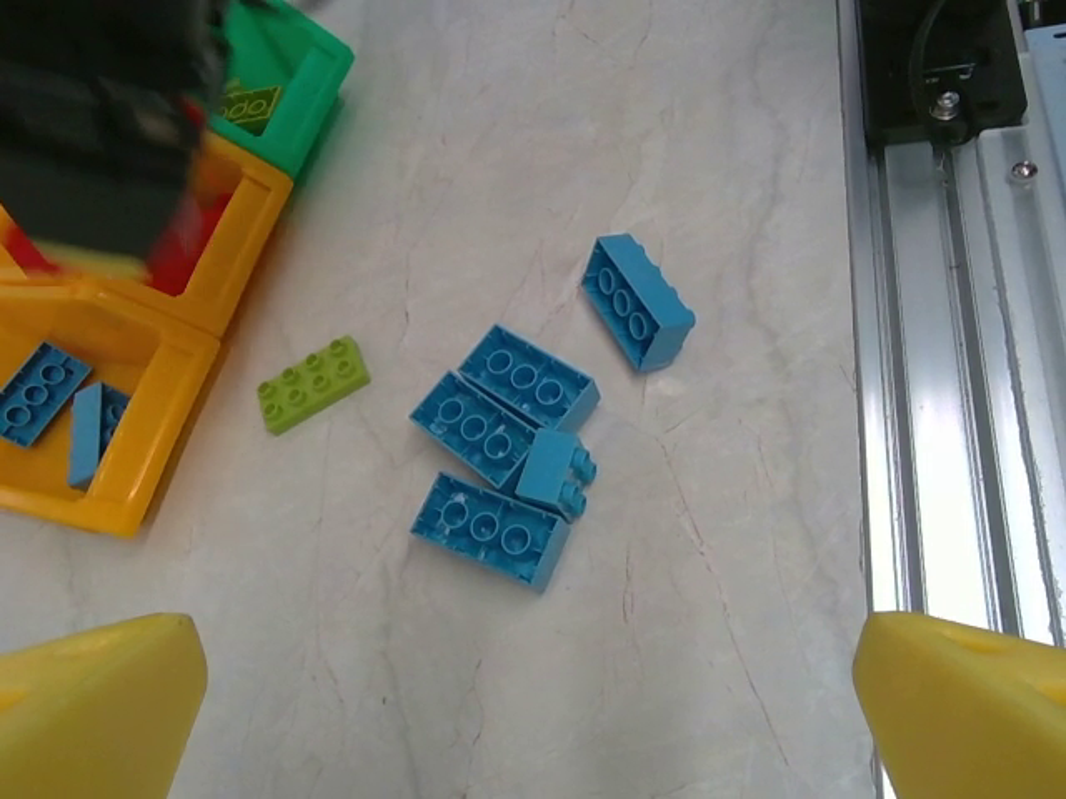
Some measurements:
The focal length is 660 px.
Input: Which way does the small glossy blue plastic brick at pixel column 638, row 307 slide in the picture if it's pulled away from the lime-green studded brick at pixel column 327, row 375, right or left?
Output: right
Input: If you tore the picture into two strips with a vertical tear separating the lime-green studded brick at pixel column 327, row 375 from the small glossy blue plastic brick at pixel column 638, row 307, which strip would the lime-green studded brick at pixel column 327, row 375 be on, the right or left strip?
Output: left
